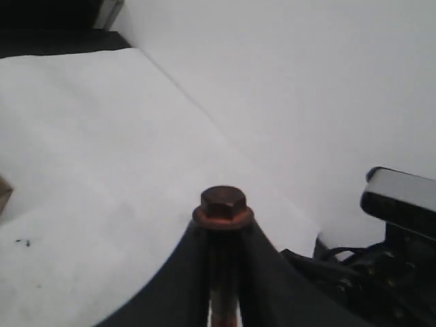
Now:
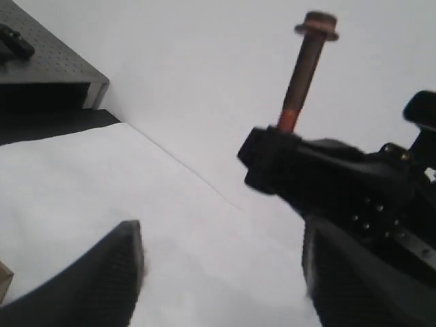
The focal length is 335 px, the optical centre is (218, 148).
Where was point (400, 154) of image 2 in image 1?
moved
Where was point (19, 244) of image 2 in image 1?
[20, 161]
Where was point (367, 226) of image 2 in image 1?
moved
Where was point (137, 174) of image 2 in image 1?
[145, 105]
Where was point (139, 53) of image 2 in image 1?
out of view
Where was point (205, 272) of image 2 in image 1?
hidden
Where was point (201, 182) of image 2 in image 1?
[209, 122]
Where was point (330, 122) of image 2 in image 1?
[355, 74]
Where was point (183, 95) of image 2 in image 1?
[201, 25]
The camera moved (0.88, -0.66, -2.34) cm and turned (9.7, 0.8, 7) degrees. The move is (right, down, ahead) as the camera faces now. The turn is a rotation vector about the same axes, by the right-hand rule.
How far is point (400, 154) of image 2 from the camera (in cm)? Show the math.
Same point in image 1: it moved, so can't triangulate
Depth by eye: about 22.2 cm
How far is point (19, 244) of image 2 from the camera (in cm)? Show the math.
Same point in image 1: (20, 161)
Lens distortion: small
Corrected for the turn = (20, 161) rotated by (-9.7, -0.8, -7) degrees = (15, 244)
Parallax in x = 15 - 19 = -4 px, too small to triangulate
Depth by eye: about 40.5 cm
